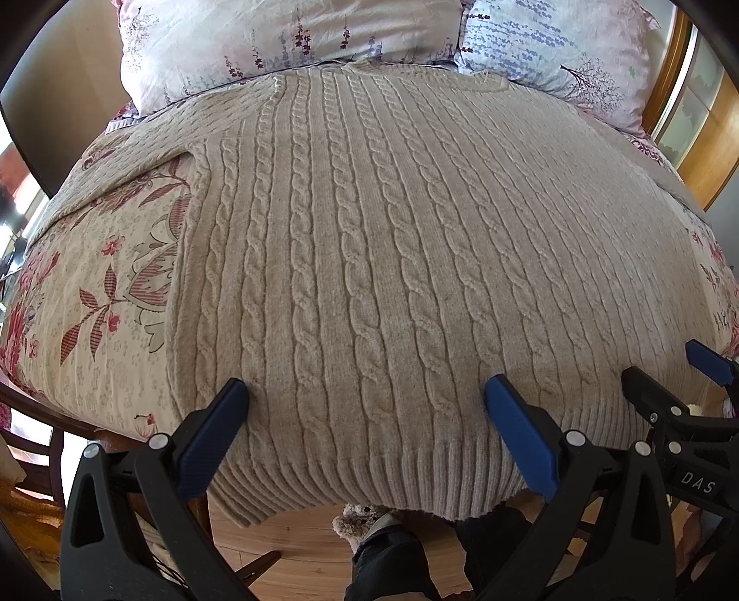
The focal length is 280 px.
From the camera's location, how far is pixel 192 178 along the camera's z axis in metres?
0.182

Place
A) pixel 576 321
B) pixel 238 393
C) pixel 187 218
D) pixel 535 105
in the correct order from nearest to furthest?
pixel 238 393 < pixel 576 321 < pixel 187 218 < pixel 535 105

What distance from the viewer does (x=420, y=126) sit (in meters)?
0.193

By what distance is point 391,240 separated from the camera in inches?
5.39

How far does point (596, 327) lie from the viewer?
0.380 feet

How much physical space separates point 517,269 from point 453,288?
1.56 inches

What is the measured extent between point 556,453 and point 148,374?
175 millimetres

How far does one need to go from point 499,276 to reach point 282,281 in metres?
0.104

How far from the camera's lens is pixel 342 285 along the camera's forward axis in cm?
12.7

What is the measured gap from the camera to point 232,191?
0.158m

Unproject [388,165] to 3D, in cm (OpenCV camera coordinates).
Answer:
(1.3, -8.6, 16.6)

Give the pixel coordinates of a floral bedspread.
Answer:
(93, 278)

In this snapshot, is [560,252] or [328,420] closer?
[328,420]

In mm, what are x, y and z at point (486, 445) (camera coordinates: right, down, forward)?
(47, 57, 97)

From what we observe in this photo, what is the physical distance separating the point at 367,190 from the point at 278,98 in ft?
0.598

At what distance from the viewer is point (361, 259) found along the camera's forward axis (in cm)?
13.2

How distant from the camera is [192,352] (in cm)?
11.0

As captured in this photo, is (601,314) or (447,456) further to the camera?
(601,314)
